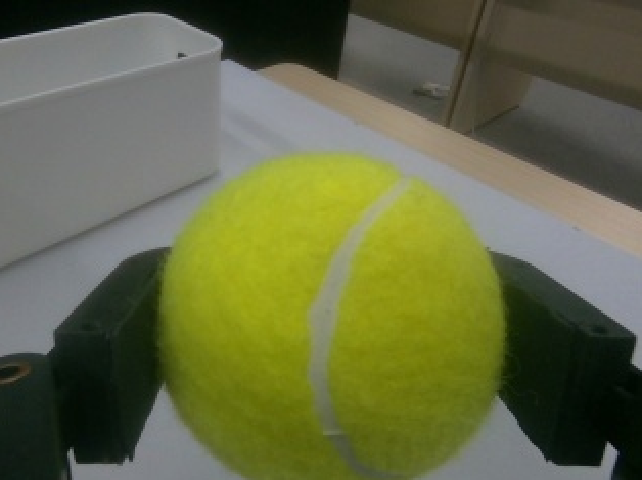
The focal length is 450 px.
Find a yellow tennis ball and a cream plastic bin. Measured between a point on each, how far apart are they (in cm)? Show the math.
Yellow tennis ball: at (332, 340), depth ≈ 6.4 cm
Cream plastic bin: at (21, 135), depth ≈ 22.3 cm
Offset in the image plane ≈ 15.5 cm
Depth offset = 22.3 - 6.4 = 15.9 cm
Total distance = √(offset in the image plane² + depth offset²) = √(15.5² + 15.9²) = 22.2 cm
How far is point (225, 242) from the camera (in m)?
0.072
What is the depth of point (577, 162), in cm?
166.1
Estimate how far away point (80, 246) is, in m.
0.276
